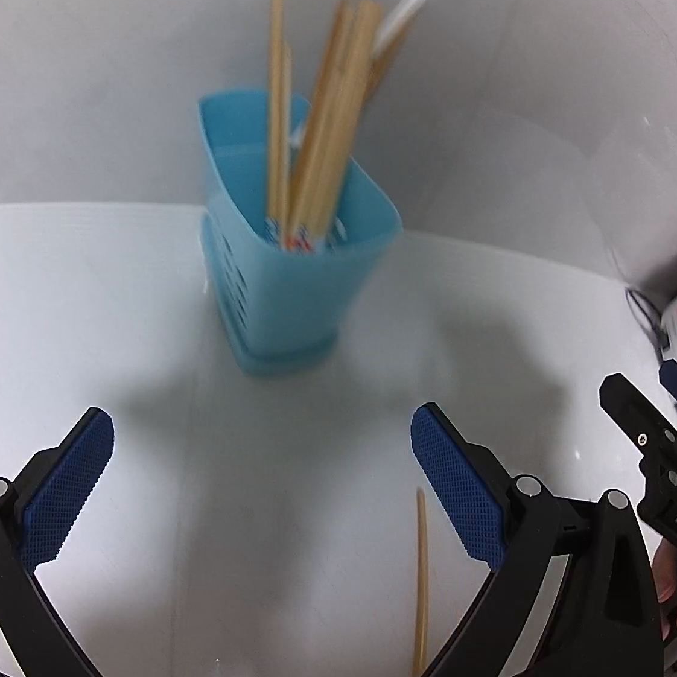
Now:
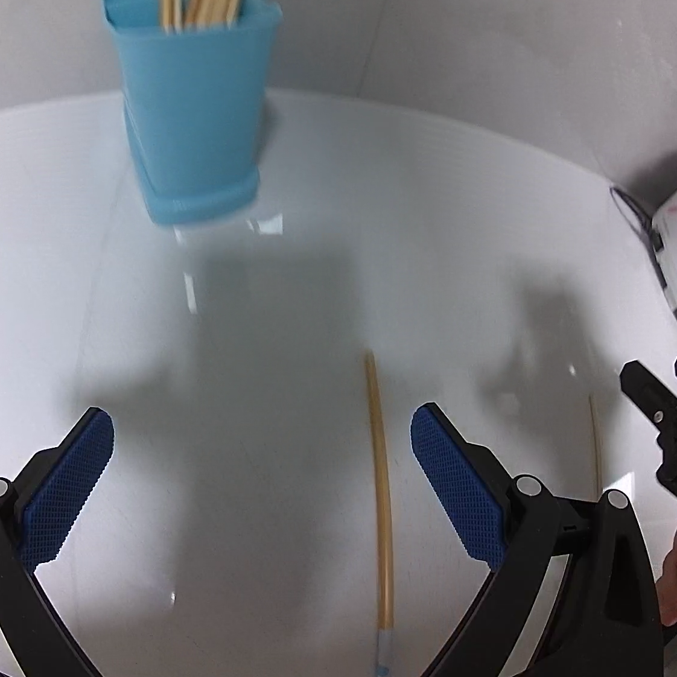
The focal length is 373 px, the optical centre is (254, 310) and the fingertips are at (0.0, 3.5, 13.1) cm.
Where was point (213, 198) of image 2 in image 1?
[297, 349]
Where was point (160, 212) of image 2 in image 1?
[248, 365]
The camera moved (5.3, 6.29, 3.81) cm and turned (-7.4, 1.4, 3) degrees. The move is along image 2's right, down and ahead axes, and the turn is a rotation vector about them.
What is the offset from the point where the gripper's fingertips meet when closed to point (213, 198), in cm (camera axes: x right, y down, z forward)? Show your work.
In image 1: (297, 349)
Lens distortion: small
With the camera's turn undone = (297, 349) rotated by (7.4, -1.4, -3) degrees = (288, 299)
Disparity in y = 299 - 198 = 101 px
Pixels from centre = 299 - 310 = -11 px
Depth = (focal length * move down - pixels from centre * move ahead) / disparity = (373 * 6.29 - (-11) * 3.81) / 101 = (2346.17 - (-41.91)) / 101 = 2388.08 / 101 = 23.6 cm
Right of the camera ≈ -2.7 cm
Down from the camera ≈ -7.4 cm
From the fingertips = (right, down, depth) - fingertips = (-2.7, -7.4, 23.6) - (0.0, 3.5, 13.1) = (-2.7, -10.9, 10.5) cm
Between the fingers? no
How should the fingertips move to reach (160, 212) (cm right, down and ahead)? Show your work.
In image 1: (248, 365)
Lens distortion: small
With the camera's turn undone = (248, 365) rotated by (7.4, -1.4, -3) degrees = (241, 317)
Disparity in y = 317 - 212 = 105 px
Pixels from centre = 317 - 310 = 7 px
Depth = (focal length * move down - pixels from centre * move ahead) / disparity = (373 * 6.29 - 7 * 3.81) / 105 = (2346.17 - 26.67) / 105 = 2319.5 / 105 = 22.1 cm
Right of the camera ≈ -5.8 cm
Down from the camera ≈ -6.1 cm
From the fingertips = (right, down, depth) - fingertips = (-5.8, -6.1, 22.1) - (0.0, 3.5, 13.1) = (-5.8, -9.6, 9.0) cm
Between the fingers? no
